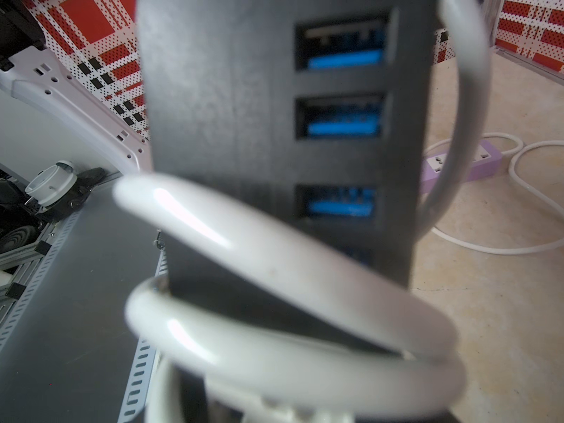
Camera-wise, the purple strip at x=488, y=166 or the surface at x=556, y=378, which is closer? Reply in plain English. In the depth comparison of the purple strip at x=488, y=166 and the surface at x=556, y=378, the closer one is the surface at x=556, y=378.
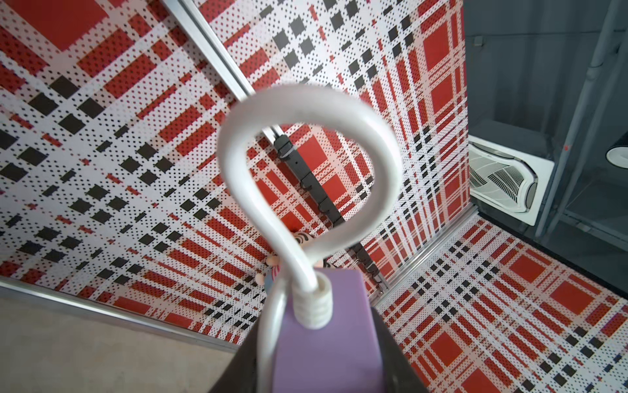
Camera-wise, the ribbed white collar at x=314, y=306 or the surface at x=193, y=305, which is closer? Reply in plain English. In the depth comparison of the ribbed white collar at x=314, y=306 and the surface at x=193, y=305, the closer one is the ribbed white collar at x=314, y=306.
